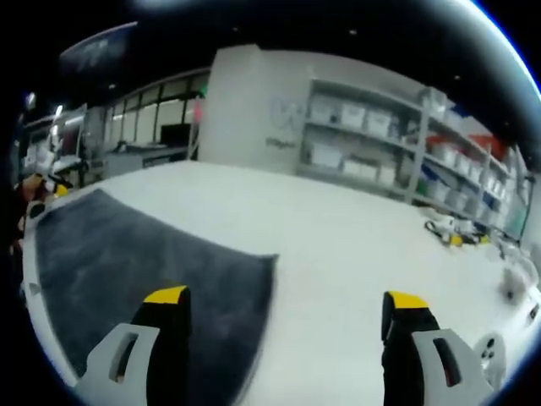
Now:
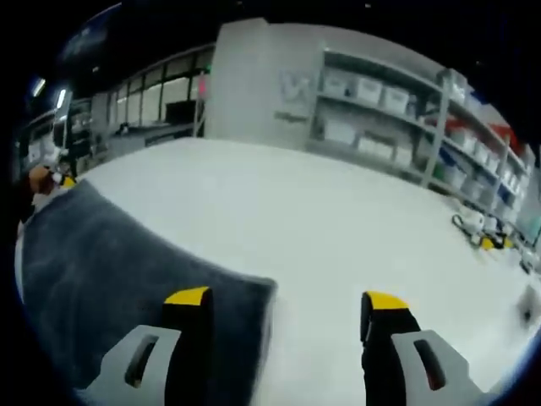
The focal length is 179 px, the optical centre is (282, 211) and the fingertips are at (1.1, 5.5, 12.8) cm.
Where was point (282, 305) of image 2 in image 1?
[286, 278]
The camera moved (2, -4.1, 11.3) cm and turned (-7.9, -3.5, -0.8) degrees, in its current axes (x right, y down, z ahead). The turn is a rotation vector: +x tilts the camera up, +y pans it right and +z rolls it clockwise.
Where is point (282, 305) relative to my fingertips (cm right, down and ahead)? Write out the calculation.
Same point in image 1: (286, 278)
Lens distortion: too large to triangulate
Depth ~ 15.8 cm
Right of the camera ~ 0.0 cm
Down from the camera ~ 9.2 cm
Offset = (right, down, depth) - fingertips = (0.0, 9.2, 15.8) - (1.1, 5.5, 12.8) = (-1.1, 3.7, 3.0) cm
Between the fingers? no
